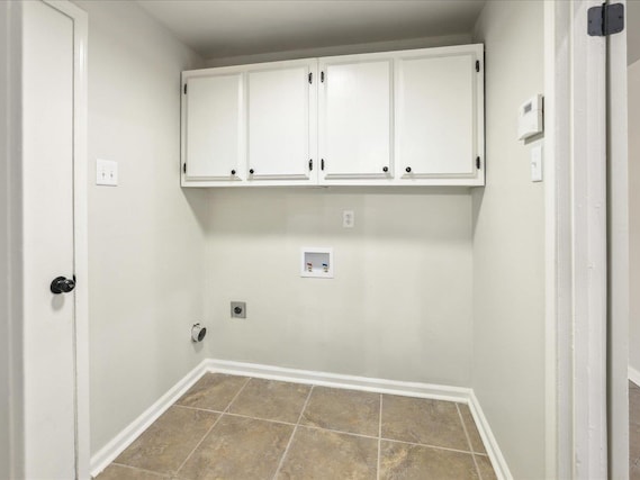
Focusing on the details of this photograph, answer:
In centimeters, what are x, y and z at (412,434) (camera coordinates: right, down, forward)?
(50, 106, 180)

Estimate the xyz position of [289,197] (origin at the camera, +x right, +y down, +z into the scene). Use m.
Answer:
(-0.22, -0.30, 2.30)

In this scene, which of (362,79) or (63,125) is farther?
(362,79)

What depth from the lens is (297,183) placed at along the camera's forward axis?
2.01 m

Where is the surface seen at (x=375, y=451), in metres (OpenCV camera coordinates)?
(0.28, 1.08, 1.67)

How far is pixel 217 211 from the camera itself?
2416mm

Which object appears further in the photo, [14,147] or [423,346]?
[423,346]

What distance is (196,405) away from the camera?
2.03 m

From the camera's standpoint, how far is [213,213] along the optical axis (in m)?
2.43

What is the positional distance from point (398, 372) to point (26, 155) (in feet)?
7.38

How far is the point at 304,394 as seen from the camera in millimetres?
2180

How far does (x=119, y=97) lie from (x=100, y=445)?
1.71m

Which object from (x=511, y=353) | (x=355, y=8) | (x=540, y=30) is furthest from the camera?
(x=355, y=8)

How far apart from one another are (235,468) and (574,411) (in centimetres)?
141

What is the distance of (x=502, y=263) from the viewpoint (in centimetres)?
155

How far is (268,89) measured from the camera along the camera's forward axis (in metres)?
2.01

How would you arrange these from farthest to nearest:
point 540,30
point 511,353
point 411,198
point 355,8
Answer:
point 411,198
point 355,8
point 511,353
point 540,30

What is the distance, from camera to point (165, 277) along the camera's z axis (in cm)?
201

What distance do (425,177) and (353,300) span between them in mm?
942

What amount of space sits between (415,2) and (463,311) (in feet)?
6.00

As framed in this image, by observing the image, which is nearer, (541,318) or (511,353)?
(541,318)

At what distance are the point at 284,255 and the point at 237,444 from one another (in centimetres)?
116

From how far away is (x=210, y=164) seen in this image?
2101 millimetres
